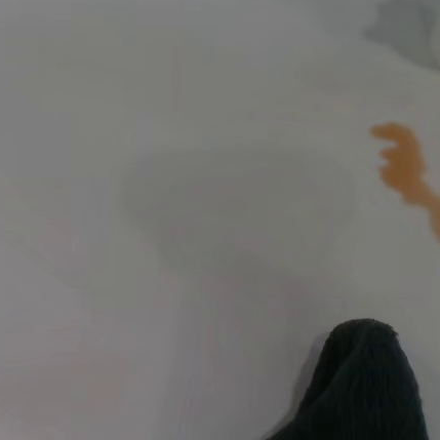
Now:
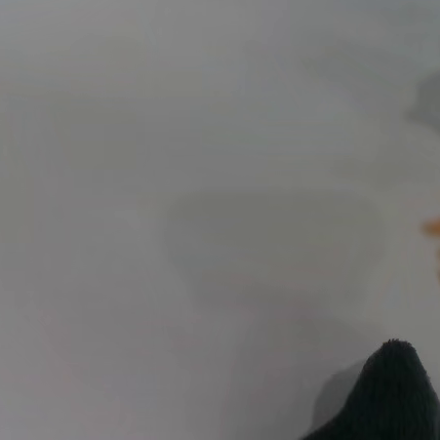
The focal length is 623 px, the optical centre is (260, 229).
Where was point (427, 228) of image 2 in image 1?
[373, 131]
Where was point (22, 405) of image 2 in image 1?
out of view
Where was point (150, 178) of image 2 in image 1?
[112, 65]
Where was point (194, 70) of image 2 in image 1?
out of view
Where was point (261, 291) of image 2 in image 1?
[212, 172]
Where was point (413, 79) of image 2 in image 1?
[376, 0]
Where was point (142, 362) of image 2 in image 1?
[94, 221]
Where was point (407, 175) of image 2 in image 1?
[361, 85]
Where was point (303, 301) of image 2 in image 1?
[251, 183]
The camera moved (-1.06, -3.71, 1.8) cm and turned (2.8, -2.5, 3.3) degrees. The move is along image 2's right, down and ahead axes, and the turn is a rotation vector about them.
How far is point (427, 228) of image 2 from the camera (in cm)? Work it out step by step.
Match in image 1: (373, 131)
Lens distortion: small
Without the rotation = (373, 131) rotated by (-2.8, 2.5, -3.3) degrees = (395, 154)
Shift in y = 154 - 228 = -74 px
Pixels from centre = 154 - 229 = -75 px
Depth = (focal length × move down - pixels from centre × move ahead) / shift = (623 × (-3.71) - (-75) × 1.8) / (-74) = (-2311.33 - (-135)) / (-74) = -2176.33 / (-74) = 29.4 cm
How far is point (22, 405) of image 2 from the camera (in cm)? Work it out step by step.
Match in image 1: out of view, so can't triangulate
Depth ≈ 21.8 cm
